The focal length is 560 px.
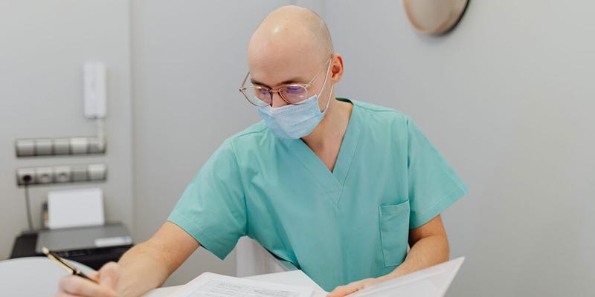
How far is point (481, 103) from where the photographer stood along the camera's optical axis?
1688mm

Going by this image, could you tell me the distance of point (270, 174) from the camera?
1344mm

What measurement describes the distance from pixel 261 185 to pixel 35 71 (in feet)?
4.70

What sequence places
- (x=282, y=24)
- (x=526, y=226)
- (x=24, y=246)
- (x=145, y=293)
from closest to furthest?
(x=145, y=293)
(x=282, y=24)
(x=526, y=226)
(x=24, y=246)

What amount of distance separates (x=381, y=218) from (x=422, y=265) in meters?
0.16

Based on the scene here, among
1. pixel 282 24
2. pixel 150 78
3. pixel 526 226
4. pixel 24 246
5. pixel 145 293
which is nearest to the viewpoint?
pixel 145 293

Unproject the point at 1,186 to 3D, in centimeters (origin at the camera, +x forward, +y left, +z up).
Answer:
(233, 123, -16)

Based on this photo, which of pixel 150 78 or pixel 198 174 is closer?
pixel 198 174

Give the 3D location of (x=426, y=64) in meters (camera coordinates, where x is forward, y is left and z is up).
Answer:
(1.98, -0.46, 0.30)

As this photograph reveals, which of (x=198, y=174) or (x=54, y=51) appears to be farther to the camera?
(x=54, y=51)

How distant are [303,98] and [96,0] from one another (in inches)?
58.0

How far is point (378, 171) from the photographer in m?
1.38

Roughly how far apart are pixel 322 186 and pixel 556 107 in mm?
635

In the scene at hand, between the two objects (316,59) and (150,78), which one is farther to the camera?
(150,78)

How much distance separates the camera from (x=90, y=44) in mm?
2355

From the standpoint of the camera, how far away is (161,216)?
2.67 m

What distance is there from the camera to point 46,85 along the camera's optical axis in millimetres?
2316

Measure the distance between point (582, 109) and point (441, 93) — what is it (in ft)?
1.98

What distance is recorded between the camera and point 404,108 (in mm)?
2127

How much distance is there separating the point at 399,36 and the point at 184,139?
113 cm

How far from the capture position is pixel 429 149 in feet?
4.67

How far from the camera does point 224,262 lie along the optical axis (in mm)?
2812

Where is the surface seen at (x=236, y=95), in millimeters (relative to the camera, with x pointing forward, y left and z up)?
(2713, 295, 258)
